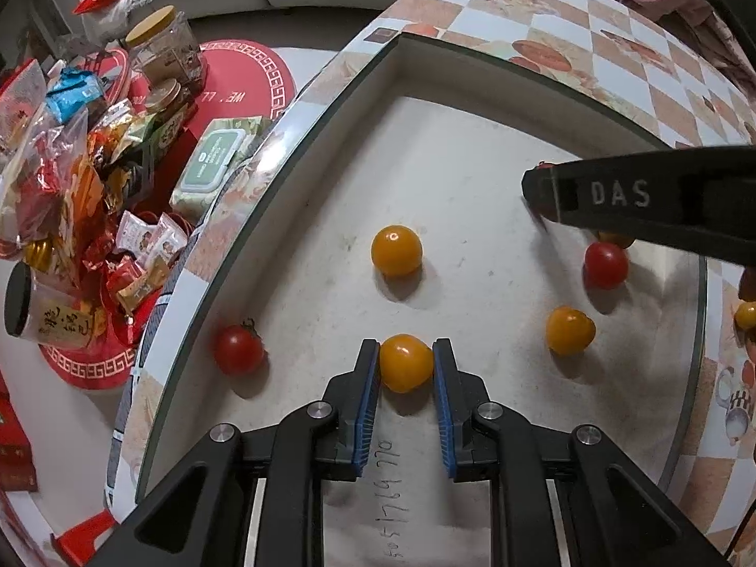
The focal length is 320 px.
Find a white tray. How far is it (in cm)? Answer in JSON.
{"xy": [429, 141], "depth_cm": 17.0}
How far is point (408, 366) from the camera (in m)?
0.109
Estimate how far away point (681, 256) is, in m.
0.140
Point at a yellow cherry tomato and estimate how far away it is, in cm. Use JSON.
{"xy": [406, 360], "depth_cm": 11.0}
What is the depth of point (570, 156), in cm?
17.1
